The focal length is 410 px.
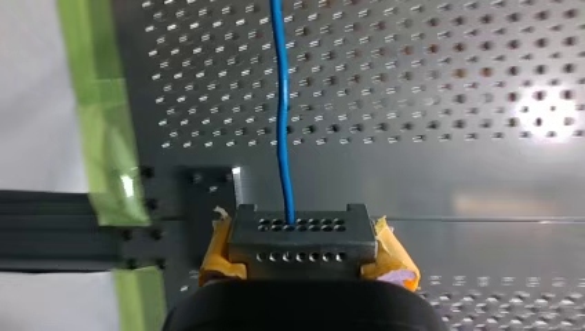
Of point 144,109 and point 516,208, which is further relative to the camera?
point 144,109

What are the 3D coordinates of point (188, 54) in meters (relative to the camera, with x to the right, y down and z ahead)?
(-0.090, -0.104, 0.354)

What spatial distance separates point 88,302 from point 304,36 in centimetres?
33.2

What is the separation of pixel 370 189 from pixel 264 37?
6.10 inches

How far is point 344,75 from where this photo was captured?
33.9 cm

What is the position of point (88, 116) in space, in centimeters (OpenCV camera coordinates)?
(-18.6, -5.5, 37.7)

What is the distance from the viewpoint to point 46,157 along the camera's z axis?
389 mm

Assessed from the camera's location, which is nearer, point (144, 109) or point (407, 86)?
point (407, 86)

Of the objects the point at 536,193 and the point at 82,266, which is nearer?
the point at 536,193

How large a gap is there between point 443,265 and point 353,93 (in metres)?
0.167

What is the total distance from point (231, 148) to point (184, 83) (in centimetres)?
6.8

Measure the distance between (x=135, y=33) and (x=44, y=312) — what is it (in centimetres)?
29.9

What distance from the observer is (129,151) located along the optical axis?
14.92 inches

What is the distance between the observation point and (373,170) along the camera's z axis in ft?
1.154

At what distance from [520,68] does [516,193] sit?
0.325 feet

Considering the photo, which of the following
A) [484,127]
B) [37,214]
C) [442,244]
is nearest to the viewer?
[484,127]

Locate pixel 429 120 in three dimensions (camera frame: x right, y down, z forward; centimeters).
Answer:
(11.0, -4.6, 33.7)

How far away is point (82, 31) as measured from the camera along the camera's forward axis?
363 mm

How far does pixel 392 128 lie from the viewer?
1.124 ft

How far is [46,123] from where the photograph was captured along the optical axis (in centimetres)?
38.5

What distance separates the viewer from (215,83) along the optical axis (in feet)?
1.174

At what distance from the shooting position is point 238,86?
0.356 metres

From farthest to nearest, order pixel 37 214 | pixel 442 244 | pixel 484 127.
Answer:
pixel 37 214 → pixel 442 244 → pixel 484 127
